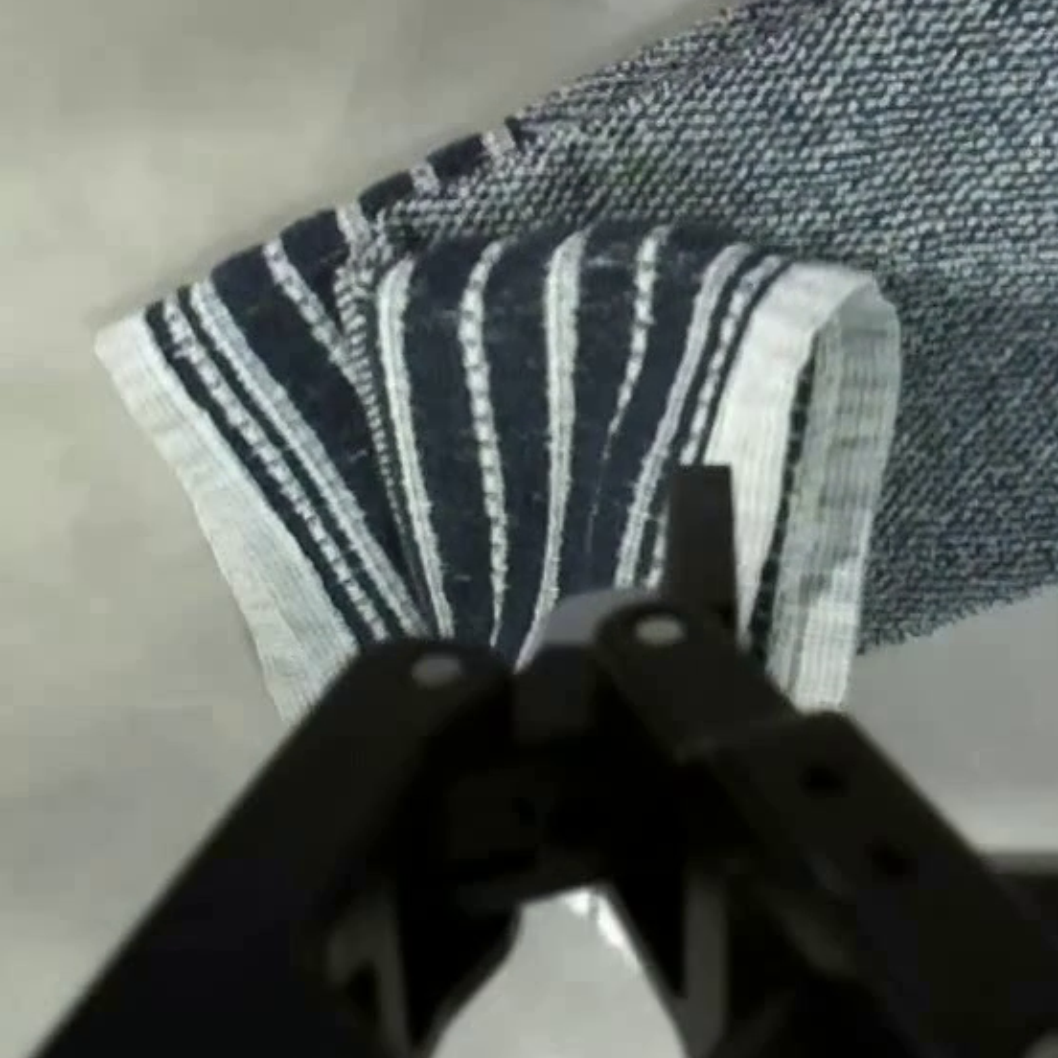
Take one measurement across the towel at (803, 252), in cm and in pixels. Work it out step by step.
Actual span: about 16.3 cm
Edges: (699, 26), (970, 612)
Apparent span = sqrt((970 - 699)^2 + (612 - 26)^2) = 646 px
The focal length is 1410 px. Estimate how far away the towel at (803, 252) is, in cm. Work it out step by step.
Depth = focal length * actual span / apparent span = 1410 * 16.3 / 646 = 35.6 cm
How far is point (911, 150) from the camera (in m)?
0.333
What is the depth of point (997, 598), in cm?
36.4
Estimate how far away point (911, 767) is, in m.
0.397
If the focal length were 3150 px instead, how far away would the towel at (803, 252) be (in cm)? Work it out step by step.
Depth = focal length * actual span / apparent span = 3150 * 16.3 / 646 = 79.5 cm
